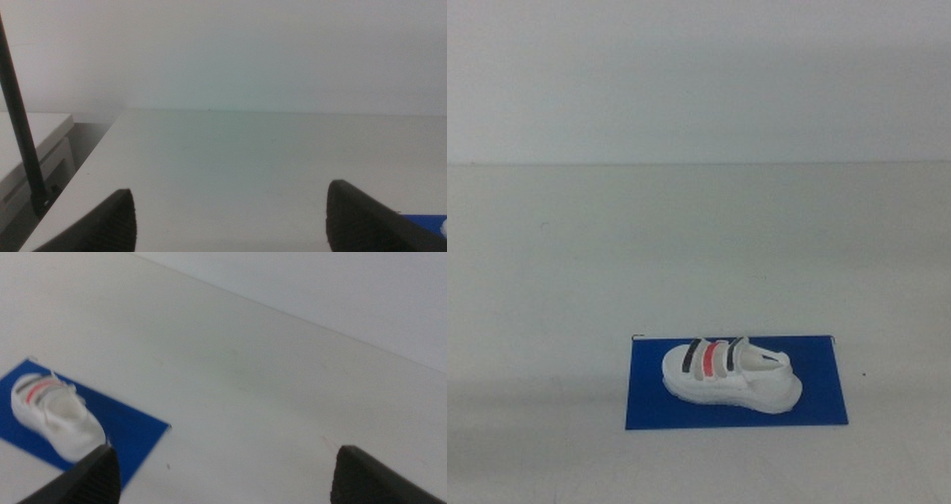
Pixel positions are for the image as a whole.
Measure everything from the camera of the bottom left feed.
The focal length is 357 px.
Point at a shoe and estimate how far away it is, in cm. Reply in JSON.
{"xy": [54, 415], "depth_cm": 34.1}
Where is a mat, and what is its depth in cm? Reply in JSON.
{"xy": [134, 433], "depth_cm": 40.1}
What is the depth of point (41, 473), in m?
0.353
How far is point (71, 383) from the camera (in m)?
0.447
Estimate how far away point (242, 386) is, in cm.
47.2
